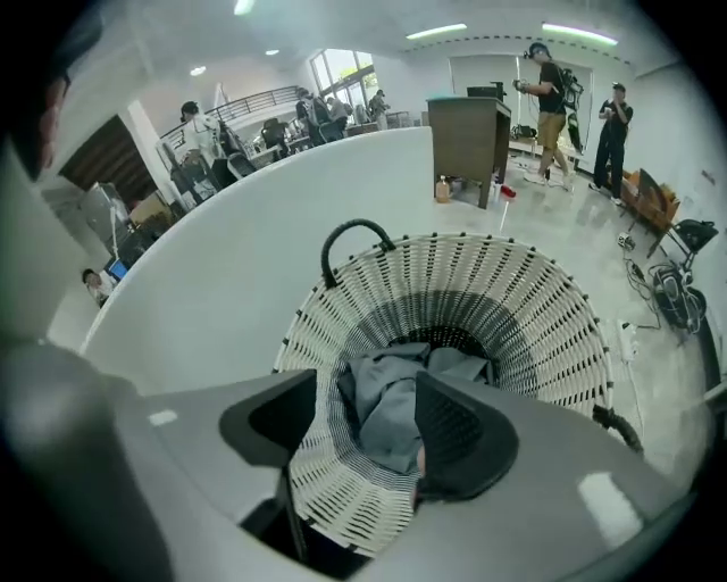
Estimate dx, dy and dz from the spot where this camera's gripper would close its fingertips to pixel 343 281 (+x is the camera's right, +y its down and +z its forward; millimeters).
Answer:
(-31, -64, 169)

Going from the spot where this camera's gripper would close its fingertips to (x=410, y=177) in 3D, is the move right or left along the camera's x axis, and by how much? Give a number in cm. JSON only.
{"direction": "right", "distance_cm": 14.1}

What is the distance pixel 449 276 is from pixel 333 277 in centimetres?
22.7

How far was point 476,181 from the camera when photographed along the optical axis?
975 millimetres

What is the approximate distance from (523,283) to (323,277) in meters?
0.350

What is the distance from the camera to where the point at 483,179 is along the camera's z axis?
93.1 centimetres

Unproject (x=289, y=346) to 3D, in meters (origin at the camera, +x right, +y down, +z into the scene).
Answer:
(-0.099, 0.073, 0.201)

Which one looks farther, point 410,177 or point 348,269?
point 410,177

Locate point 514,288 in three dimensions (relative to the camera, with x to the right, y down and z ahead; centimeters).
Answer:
(28.0, 0.0, 26.8)

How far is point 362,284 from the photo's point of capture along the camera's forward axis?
1.000ft

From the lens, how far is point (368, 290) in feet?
1.045

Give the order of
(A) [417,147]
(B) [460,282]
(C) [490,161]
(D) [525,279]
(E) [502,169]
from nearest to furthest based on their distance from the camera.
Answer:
(D) [525,279]
(B) [460,282]
(A) [417,147]
(C) [490,161]
(E) [502,169]

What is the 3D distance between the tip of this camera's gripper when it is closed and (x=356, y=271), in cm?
19.2

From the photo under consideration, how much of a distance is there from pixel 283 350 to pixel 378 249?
0.200 meters

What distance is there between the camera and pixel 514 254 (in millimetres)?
237

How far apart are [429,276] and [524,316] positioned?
0.206 metres

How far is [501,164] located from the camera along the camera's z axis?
1.206 meters

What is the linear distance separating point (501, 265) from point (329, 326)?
326 mm

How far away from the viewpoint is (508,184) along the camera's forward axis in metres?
1.350

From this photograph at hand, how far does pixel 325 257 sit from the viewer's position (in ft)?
0.758

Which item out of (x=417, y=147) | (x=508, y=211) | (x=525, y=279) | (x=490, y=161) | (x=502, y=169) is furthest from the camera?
(x=502, y=169)

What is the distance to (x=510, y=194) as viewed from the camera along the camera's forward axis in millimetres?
1140

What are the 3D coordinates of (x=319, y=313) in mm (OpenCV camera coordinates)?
(-73, 38, 256)

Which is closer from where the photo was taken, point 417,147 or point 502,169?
point 417,147
